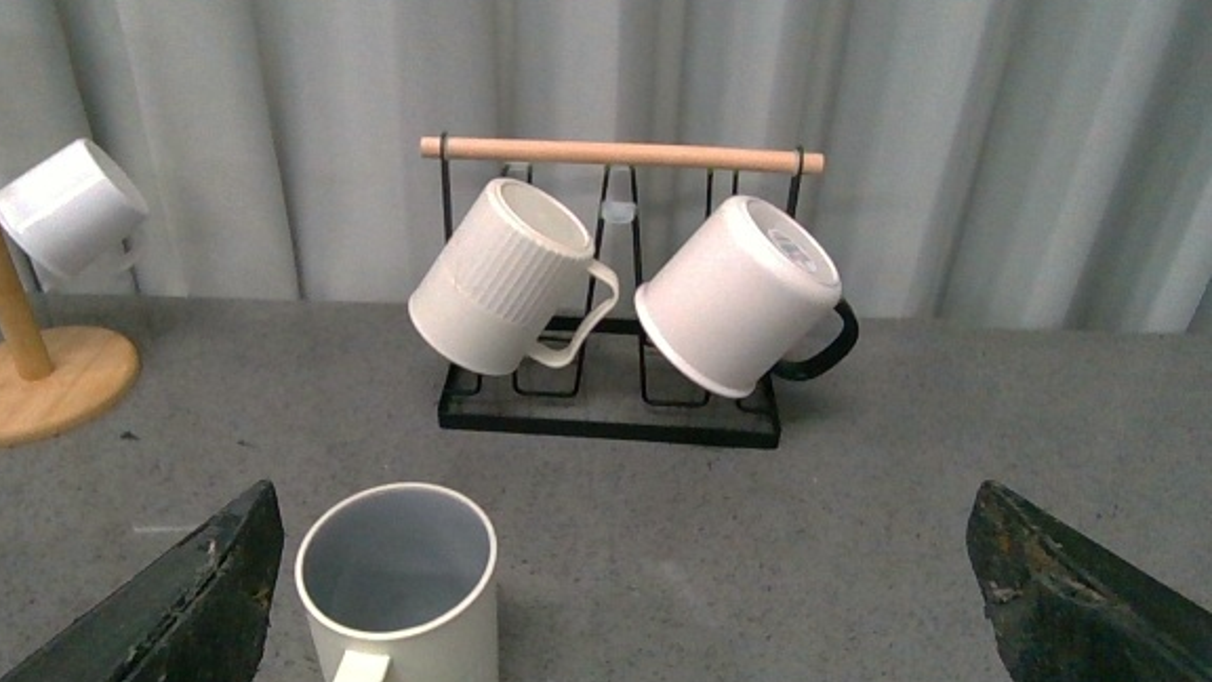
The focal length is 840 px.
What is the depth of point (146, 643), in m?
0.071
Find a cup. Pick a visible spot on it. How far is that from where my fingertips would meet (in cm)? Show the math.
Where the fingertips would meet: pixel (605, 503), depth: about 10.0 cm
Cup: pixel (396, 567), depth: about 40.1 cm
Forward = object depth - fingertip depth = 40.1 - 10.0 = 30.1 cm
Right of the fingertips: about -7.7 cm
Down from the fingertips: about 9.8 cm
Total distance = sqrt(forward^2 + right^2 + down^2) = sqrt(30.1^2 + (-7.7)^2 + 9.8^2) = 32.6 cm
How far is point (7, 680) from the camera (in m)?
0.067
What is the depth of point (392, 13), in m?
0.579
